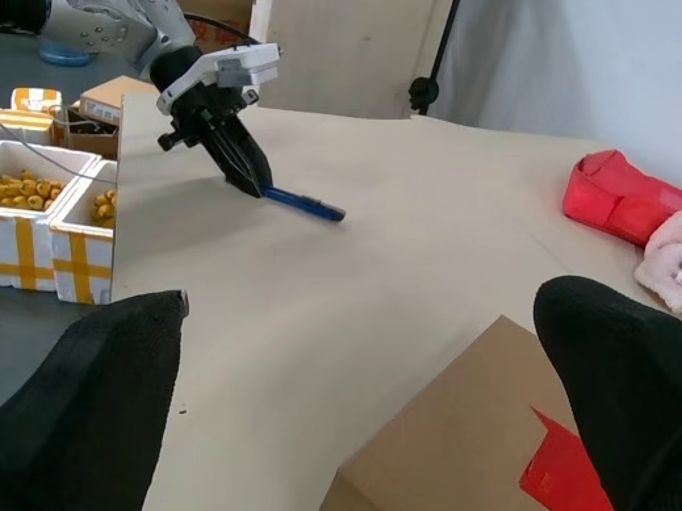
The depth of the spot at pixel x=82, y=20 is 0.387 metres.
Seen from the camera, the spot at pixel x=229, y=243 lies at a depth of 0.396 metres.
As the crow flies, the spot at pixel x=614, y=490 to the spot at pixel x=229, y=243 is 0.347 metres.
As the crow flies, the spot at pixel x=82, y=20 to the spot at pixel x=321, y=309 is 0.279 metres.
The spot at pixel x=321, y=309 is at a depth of 0.353 metres.
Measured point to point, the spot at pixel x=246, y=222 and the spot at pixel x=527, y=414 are 0.277 metres apart.
